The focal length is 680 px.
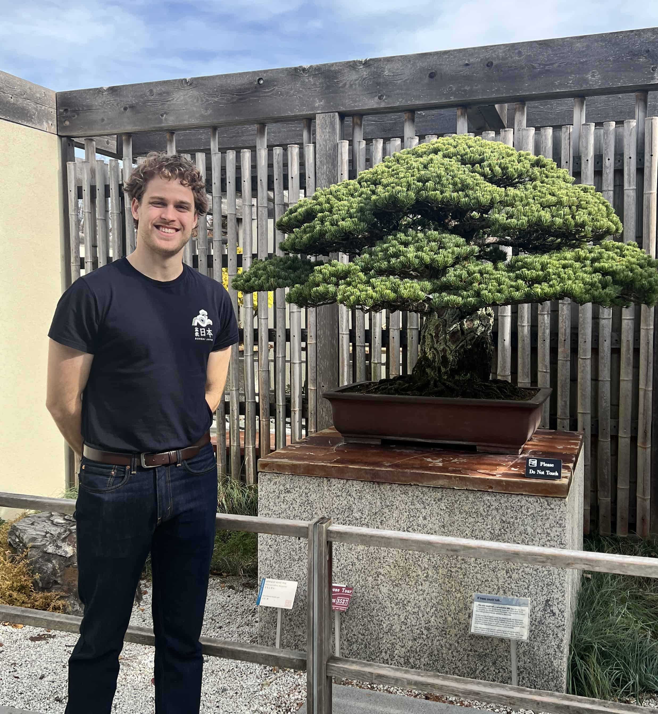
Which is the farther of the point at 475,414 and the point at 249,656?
the point at 475,414

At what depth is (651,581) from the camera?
2.83 m

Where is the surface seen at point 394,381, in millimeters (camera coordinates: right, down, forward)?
(256, 94, 2643)

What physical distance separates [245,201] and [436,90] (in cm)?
112

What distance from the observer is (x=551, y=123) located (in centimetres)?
461

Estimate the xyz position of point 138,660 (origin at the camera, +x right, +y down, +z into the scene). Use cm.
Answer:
(-69, 110, 245)

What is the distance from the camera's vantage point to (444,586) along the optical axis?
217cm

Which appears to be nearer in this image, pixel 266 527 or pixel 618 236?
pixel 266 527

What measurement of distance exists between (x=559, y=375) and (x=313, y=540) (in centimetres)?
204

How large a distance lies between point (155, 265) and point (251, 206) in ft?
7.09

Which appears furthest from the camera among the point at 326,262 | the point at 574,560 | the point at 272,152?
the point at 272,152

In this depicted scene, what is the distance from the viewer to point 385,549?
2.22 m

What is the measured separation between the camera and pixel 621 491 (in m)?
3.19

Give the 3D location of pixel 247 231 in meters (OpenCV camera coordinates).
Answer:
(-0.44, -0.67, 3.62)

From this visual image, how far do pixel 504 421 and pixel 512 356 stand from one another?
1.17 m

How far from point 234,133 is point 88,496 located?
385 cm

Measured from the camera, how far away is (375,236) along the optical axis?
246 cm

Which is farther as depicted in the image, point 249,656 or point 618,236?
point 618,236

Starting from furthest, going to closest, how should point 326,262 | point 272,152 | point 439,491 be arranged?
point 272,152, point 326,262, point 439,491

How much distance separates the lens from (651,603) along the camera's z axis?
2.67 metres

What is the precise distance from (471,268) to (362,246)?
53 centimetres

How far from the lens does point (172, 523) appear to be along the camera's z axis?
1.57 metres

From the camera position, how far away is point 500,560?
1464 mm
